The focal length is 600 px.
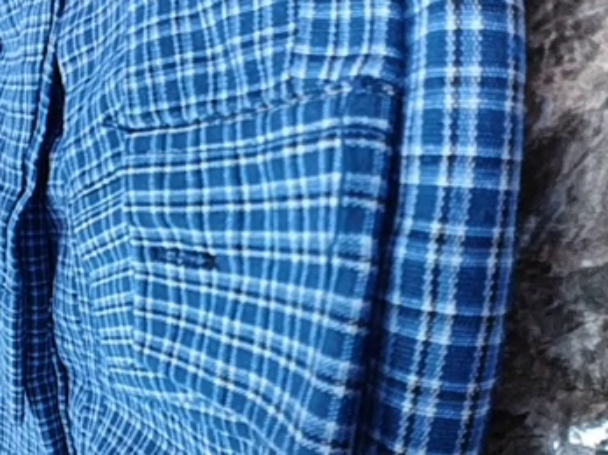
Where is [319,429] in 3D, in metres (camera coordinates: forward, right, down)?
(0.080, 0.003, 0.028)

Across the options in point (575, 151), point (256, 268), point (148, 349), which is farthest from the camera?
point (148, 349)

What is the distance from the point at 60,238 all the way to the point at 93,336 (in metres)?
0.04

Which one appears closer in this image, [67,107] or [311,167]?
[311,167]

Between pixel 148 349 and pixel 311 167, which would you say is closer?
pixel 311 167

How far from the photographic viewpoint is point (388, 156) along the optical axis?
77mm

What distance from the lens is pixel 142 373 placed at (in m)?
0.13

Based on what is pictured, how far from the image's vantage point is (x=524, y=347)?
0.246ft

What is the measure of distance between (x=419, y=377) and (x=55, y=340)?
0.16 metres

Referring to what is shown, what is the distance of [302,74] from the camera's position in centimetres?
8.6

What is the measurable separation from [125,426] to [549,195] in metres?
0.13

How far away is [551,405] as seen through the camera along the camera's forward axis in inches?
2.83

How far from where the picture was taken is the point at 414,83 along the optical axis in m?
0.07

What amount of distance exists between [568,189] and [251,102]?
2.05 inches

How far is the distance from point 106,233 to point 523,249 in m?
0.10

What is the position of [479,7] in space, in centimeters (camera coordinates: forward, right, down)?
(6.7, 2.1, -2.6)

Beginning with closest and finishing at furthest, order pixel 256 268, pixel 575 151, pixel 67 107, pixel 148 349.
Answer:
pixel 575 151, pixel 256 268, pixel 148 349, pixel 67 107

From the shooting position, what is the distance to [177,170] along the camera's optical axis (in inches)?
4.46

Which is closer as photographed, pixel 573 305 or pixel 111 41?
pixel 573 305

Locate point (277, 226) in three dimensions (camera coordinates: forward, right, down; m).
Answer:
(0.092, -0.004, 0.000)

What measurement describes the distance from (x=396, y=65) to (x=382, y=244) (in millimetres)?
23

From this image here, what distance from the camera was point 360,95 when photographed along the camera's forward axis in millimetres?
78

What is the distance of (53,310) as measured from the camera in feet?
0.64
